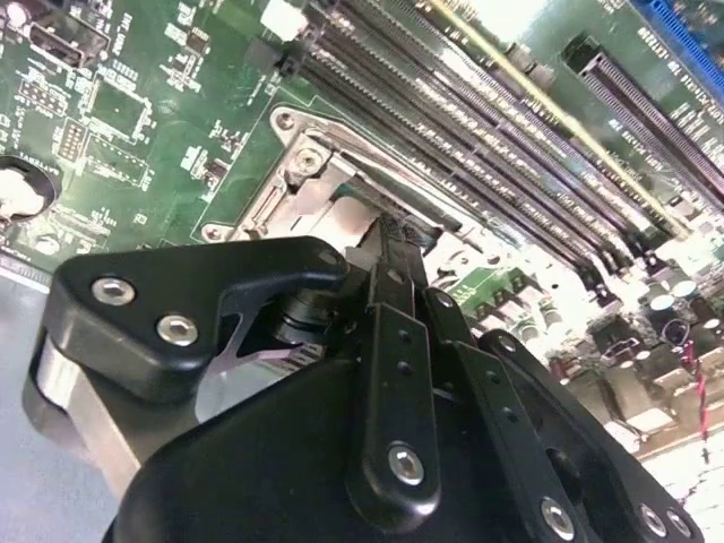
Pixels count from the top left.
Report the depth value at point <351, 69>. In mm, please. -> 130 millimetres
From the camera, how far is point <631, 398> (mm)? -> 202 millimetres
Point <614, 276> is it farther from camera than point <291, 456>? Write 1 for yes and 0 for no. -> 1
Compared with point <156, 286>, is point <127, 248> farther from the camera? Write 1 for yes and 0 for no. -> 1
